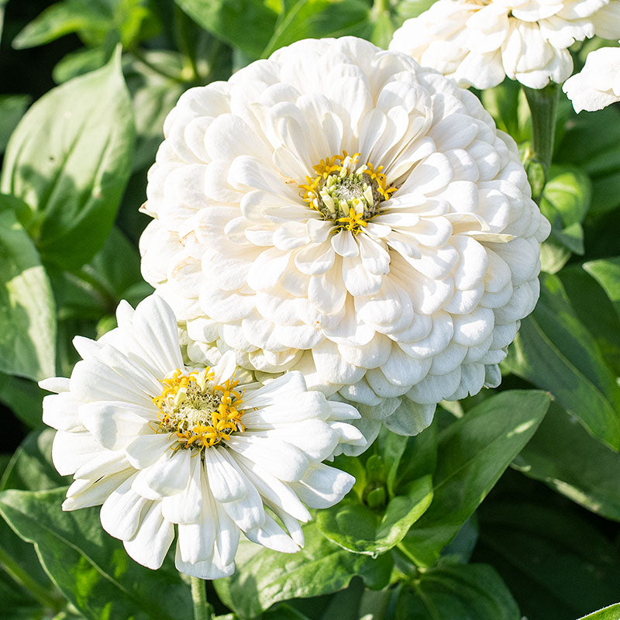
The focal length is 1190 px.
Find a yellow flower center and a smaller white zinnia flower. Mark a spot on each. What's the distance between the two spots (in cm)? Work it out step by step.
Yellow flower center: at (346, 191), depth ~ 30.5 cm
Smaller white zinnia flower: at (191, 446), depth ~ 28.5 cm
Gap across the image ~ 7.3 cm
Depth gap = 30.5 - 28.5 = 2.0 cm
Total distance = sqrt(gap across the image**2 + depth gap**2) = sqrt(7.3**2 + 2.0**2) = 7.6 cm
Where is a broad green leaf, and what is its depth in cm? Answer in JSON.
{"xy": [473, 466], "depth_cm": 33.6}
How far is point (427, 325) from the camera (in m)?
0.283
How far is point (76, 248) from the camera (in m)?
0.425
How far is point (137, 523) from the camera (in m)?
0.271
